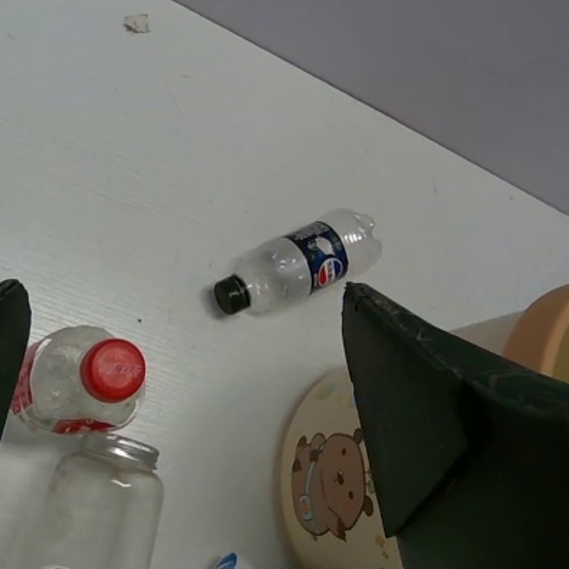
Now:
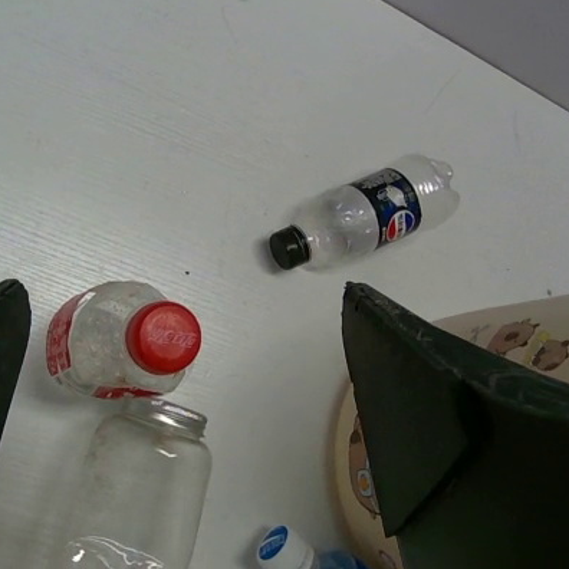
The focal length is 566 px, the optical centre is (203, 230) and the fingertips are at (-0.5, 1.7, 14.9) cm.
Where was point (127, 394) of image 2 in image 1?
[83, 428]
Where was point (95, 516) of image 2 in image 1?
[56, 545]
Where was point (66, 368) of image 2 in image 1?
[28, 405]
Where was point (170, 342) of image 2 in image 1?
[118, 373]
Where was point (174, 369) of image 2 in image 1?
[123, 397]
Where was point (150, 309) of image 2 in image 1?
[101, 345]
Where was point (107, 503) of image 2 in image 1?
[66, 532]
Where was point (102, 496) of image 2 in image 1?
[62, 526]
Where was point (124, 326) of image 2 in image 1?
[78, 363]
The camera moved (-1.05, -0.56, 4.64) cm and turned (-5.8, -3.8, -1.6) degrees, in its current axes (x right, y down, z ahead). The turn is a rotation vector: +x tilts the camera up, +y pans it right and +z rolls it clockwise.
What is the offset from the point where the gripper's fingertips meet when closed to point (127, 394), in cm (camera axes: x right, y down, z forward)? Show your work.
Same point in image 1: (83, 428)
Lens distortion: small
With the camera's turn undone = (83, 428) rotated by (5.8, 3.8, 1.6) degrees = (120, 361)
Parallax in y = 361 - 394 = -33 px
Pixels from centre = 361 - 230 = 131 px
Depth = (focal length * move down - pixels from centre * move ahead) / parallax = (566 * (-0.56) - 131 * 4.64) / (-33) = (-316.96 - 607.84) / (-33) = -924.8 / (-33) = 28.0 cm
Right of the camera = (x - centre x) * depth / focal length = (127 - 203) * 28.0 / 566 = -3.8 cm
Down from the camera = (y - centre y) * depth / focal length = (394 - 230) * 28.0 / 566 = 8.1 cm
Offset = (right, down, depth) - fingertips = (-3.8, 8.1, 28.0) - (-0.5, 1.7, 14.9) = (-3.3, 6.4, 13.1) cm
If I closed now, would that point be between the fingertips? no
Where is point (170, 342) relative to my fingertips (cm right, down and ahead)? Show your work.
Same point in image 1: (118, 373)
Lens distortion: small
With the camera's turn undone = (118, 373) rotated by (5.8, 3.8, 1.6) degrees = (154, 311)
Parallax in y = 311 - 342 = -31 px
Pixels from centre = 311 - 230 = 81 px
Depth = (focal length * move down - pixels from centre * move ahead) / parallax = (566 * (-0.56) - 81 * 4.64) / (-31) = (-316.96 - 375.84) / (-31) = -692.8 / (-31) = 22.3 cm
Right of the camera = (x - centre x) * depth / focal length = (170 - 203) * 22.3 / 566 = -1.3 cm
Down from the camera = (y - centre y) * depth / focal length = (342 - 230) * 22.3 / 566 = 4.4 cm
Offset = (right, down, depth) - fingertips = (-1.3, 4.4, 22.3) - (-0.5, 1.7, 14.9) = (-0.8, 2.7, 7.4) cm
If I closed now, would that point be between the fingertips? no
